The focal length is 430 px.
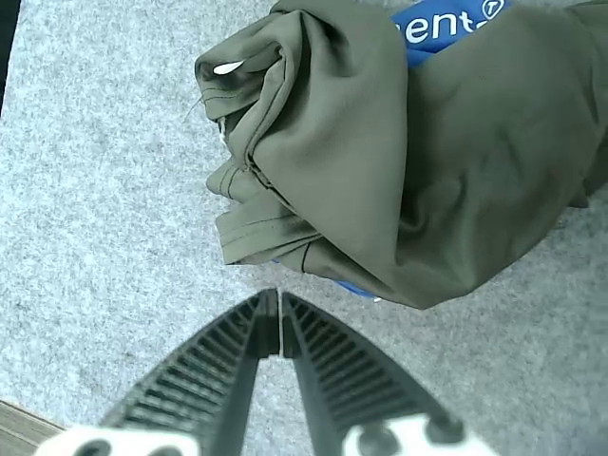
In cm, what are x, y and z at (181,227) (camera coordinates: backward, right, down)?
(-31.2, -8.8, -0.1)

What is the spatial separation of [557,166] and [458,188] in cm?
4.3

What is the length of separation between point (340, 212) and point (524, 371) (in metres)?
0.16

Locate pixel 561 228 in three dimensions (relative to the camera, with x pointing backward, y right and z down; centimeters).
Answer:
(-24.8, 14.9, 0.0)

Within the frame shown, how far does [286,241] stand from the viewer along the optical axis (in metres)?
0.23

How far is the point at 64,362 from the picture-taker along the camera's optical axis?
340 millimetres

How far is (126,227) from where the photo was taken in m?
0.32

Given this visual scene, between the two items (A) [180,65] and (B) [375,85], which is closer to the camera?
(B) [375,85]

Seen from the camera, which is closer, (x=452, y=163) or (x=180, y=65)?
(x=452, y=163)

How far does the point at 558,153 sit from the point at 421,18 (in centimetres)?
10.0

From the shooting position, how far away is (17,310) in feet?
1.15

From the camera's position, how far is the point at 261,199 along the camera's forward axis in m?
0.24

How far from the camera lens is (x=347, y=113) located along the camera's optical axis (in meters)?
0.18

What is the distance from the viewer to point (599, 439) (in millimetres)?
244

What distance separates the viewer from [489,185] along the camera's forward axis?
20.3 centimetres

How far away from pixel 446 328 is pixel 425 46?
16.4 centimetres
